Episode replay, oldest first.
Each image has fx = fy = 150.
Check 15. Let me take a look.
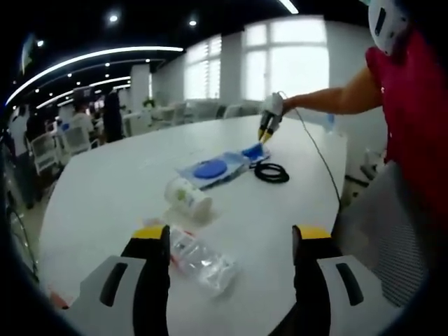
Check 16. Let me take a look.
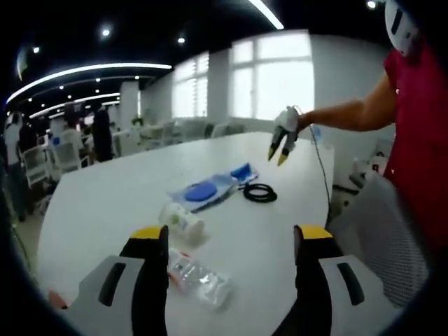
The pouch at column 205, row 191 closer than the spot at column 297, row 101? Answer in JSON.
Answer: {"estimate": true}
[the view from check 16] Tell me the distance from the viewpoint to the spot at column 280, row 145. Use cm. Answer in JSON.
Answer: {"estimate_cm": 122.9}
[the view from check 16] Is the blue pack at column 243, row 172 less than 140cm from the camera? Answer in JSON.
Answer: {"estimate": true}
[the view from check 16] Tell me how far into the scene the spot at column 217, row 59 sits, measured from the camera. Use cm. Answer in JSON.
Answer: {"estimate_cm": 279.1}
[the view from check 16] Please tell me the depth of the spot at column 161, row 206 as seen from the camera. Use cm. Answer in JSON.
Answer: {"estimate_cm": 39.1}
